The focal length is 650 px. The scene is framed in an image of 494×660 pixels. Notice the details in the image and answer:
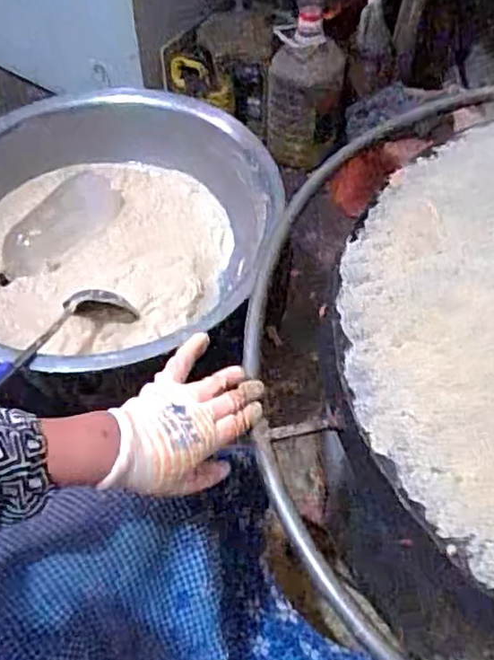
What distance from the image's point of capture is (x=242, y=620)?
697mm

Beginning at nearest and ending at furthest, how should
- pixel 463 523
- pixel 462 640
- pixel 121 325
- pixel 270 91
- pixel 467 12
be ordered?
pixel 463 523 < pixel 462 640 < pixel 121 325 < pixel 467 12 < pixel 270 91

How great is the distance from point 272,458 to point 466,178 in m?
0.379

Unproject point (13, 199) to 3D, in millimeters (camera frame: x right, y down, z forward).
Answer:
(-384, -214, 1042)

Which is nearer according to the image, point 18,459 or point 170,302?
point 18,459

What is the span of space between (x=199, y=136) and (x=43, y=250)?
31.3 centimetres

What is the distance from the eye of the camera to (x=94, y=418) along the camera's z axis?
1.685 ft

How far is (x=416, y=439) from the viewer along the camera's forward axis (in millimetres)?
566

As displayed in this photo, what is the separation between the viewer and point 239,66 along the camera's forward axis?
138.2cm

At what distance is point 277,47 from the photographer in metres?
1.334

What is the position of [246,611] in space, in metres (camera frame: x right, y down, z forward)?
(-0.001, 0.310, 0.708)

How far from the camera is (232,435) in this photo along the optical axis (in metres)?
0.581

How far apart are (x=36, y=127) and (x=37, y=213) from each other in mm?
205

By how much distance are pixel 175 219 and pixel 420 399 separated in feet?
2.011

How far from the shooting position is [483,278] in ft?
2.160

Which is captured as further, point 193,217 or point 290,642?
point 193,217

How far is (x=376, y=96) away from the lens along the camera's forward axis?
1319 mm

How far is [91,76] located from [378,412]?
143.3cm

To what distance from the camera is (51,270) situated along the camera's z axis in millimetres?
988

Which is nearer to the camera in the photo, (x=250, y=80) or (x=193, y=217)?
(x=193, y=217)

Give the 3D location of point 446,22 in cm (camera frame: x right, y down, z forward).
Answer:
(38.5, -59.4, 129.2)

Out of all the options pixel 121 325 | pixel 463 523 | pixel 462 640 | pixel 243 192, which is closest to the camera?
pixel 463 523

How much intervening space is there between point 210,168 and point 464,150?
18.12 inches
